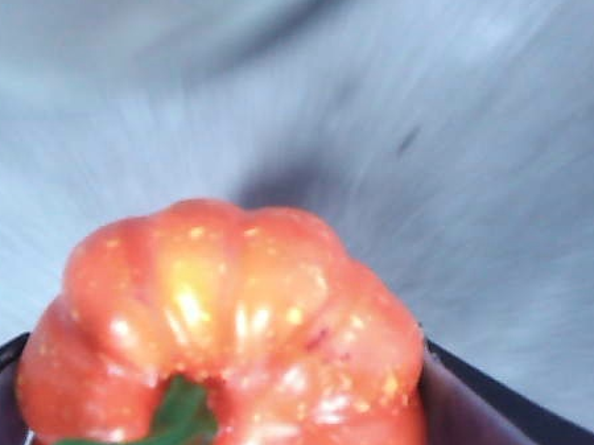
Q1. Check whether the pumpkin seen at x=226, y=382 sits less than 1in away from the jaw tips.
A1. No.

